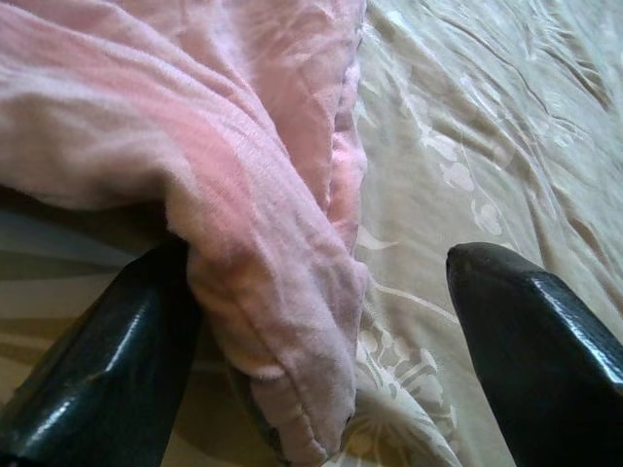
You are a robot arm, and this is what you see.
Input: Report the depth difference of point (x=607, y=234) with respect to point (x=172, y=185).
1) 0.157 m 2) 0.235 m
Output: 2
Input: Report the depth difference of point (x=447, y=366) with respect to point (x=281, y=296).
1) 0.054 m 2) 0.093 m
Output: 2
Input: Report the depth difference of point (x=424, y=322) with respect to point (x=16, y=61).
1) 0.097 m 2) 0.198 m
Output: 1
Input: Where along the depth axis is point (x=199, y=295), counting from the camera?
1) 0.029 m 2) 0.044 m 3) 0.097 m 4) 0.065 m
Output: 4
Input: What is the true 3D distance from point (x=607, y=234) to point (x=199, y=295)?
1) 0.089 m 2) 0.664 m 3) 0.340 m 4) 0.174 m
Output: 3
